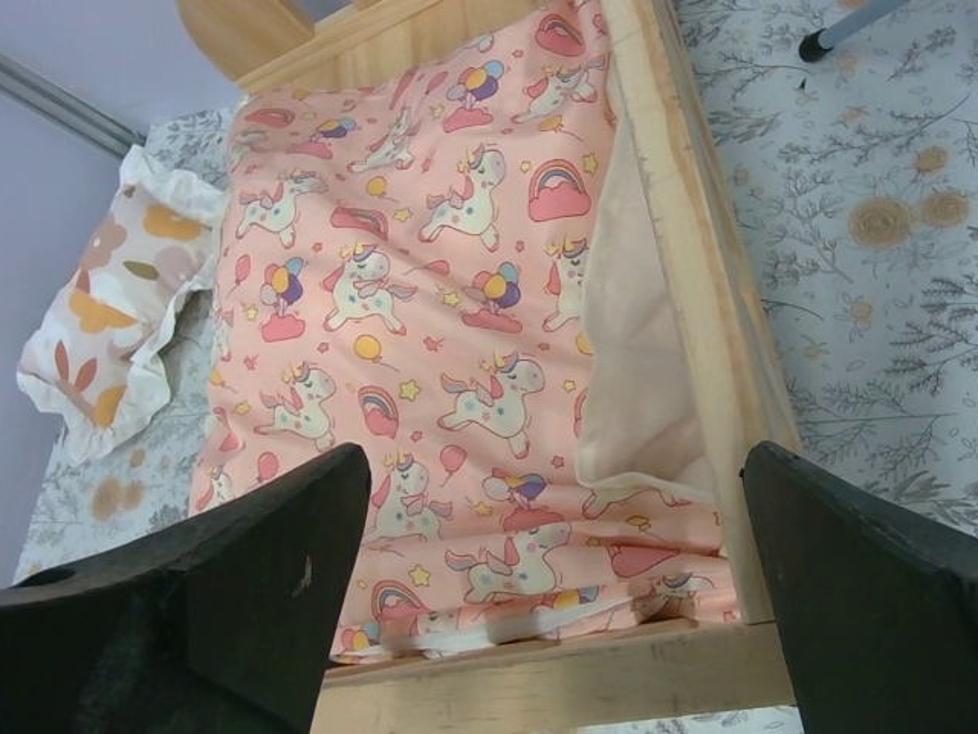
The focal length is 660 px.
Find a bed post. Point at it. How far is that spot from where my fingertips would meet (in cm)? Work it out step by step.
Where the fingertips would meet: pixel (556, 456), depth ~ 14.9 cm
Bed post: pixel (245, 31), depth ~ 54.7 cm
Forward = object depth - fingertip depth = 54.7 - 14.9 = 39.8 cm
Right of the fingertips ~ -26.2 cm
Down from the fingertips ~ -30.5 cm
Straight-line distance = sqrt(forward**2 + right**2 + down**2) = sqrt(39.8**2 + (-26.2)**2 + (-30.5)**2) = 56.6 cm
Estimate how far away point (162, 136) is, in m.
0.838
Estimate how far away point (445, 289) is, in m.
0.350
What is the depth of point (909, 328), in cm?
42.8
